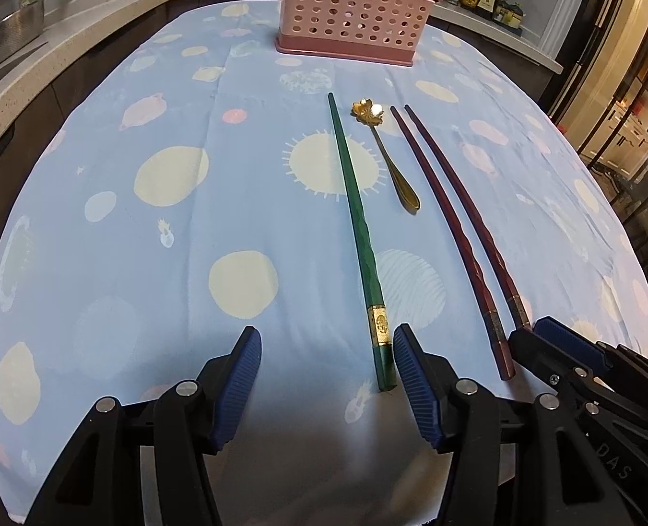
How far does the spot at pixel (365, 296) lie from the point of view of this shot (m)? 0.143 metres
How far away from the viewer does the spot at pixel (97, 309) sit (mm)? 115 millimetres
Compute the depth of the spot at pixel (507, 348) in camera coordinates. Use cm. 13.5 centimetres
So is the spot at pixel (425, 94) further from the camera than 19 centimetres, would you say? yes
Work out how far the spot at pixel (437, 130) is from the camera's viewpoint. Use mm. 237 millimetres
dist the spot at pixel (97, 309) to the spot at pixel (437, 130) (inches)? 11.4 inches
